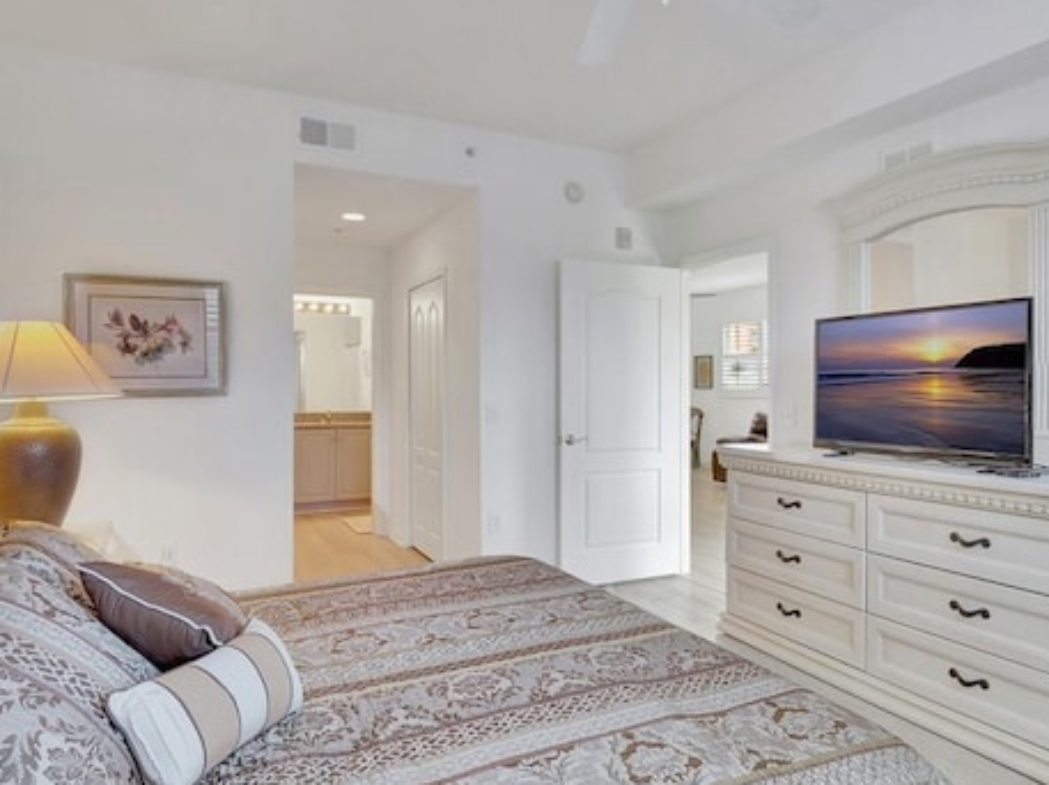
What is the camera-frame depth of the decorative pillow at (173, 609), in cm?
127.5
